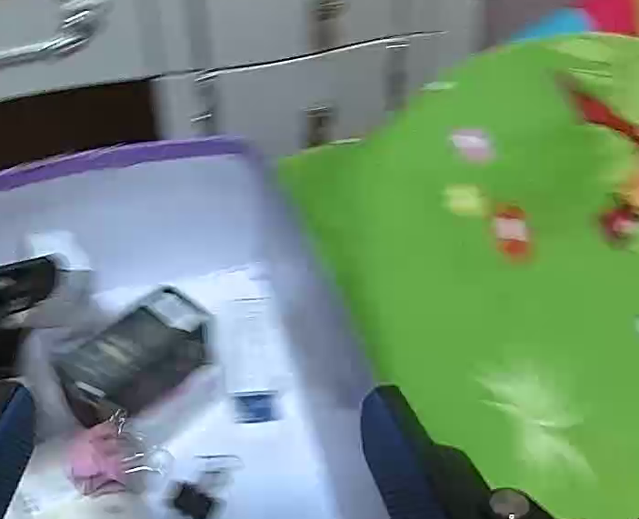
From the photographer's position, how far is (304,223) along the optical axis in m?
0.291

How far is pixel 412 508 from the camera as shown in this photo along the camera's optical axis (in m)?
0.092

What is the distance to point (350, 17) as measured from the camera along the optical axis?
0.478 metres

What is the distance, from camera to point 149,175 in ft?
1.151

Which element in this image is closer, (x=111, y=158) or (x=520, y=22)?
(x=111, y=158)

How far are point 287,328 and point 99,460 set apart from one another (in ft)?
0.456

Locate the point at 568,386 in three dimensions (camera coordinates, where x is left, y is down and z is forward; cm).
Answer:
(-11.1, 5.4, 22.3)

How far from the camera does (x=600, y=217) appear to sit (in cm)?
30.1

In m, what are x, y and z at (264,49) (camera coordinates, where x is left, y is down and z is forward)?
(0.042, -0.180, 0.458)

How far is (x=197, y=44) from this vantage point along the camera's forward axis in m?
0.436

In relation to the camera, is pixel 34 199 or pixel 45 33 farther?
pixel 45 33

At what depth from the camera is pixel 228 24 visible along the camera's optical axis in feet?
1.416

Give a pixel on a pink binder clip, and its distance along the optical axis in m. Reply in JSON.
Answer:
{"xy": [100, 462], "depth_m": 0.251}

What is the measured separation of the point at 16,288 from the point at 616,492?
244 mm

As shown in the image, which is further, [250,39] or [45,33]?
[250,39]

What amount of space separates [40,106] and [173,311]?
0.306 m

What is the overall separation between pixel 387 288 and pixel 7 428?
0.175 metres

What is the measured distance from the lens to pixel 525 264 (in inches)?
10.41

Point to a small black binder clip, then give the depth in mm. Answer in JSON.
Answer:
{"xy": [195, 497], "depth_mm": 274}
